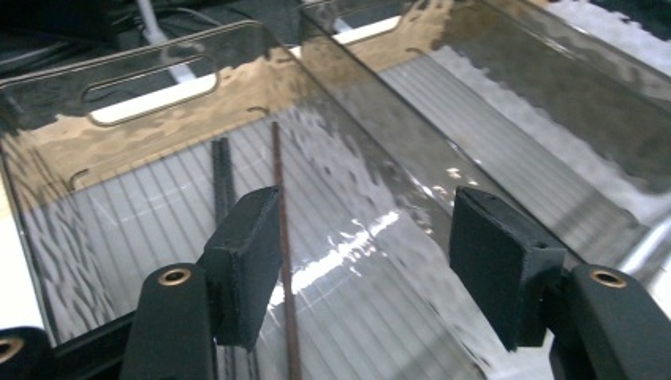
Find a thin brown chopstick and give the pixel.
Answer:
(284, 262)

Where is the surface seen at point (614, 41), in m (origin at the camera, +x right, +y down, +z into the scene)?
(0.310, -0.164, 0.378)

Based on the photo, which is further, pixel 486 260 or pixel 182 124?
pixel 182 124

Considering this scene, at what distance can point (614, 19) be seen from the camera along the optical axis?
14.51 inches

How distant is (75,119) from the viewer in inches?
8.10

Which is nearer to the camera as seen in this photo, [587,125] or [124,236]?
[124,236]

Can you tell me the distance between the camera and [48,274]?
0.419 ft

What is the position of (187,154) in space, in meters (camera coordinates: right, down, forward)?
(-0.109, -0.026, 0.251)

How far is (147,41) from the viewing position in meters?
1.38

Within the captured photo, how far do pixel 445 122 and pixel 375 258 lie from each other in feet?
0.50

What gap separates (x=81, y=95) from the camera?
198mm

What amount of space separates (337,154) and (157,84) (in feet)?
0.42

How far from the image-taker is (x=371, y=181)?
201 millimetres

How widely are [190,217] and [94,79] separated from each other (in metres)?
0.10

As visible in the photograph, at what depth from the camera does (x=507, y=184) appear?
0.27 meters

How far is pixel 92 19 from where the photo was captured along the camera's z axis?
109.8cm

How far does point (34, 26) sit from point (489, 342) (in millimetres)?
1619

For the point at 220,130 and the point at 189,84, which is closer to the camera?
the point at 189,84
